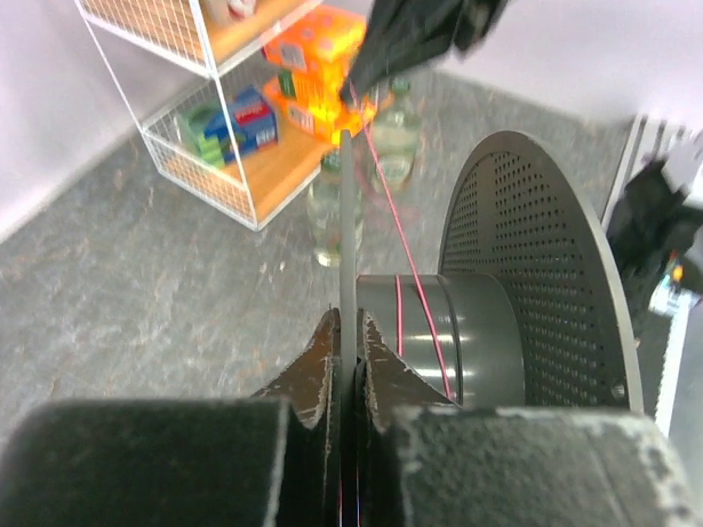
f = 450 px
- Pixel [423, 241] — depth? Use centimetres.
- 61.3 centimetres.
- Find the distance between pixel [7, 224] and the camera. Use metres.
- 0.619 metres.
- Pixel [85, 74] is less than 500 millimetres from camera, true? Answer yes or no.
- No.
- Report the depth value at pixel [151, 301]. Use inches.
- 22.0 inches.
